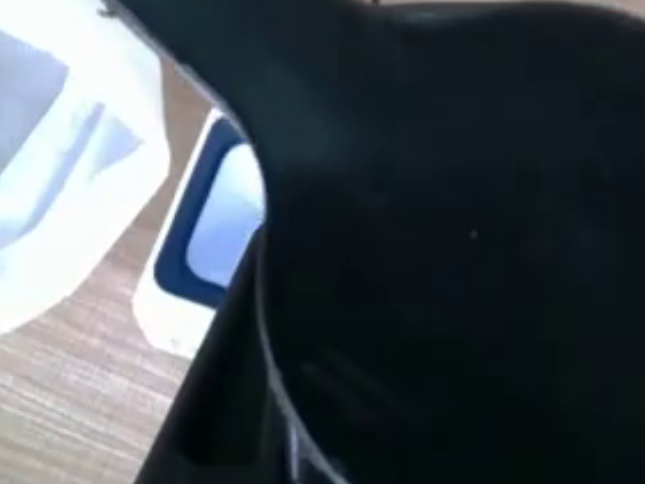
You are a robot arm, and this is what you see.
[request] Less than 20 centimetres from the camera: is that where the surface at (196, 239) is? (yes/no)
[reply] no
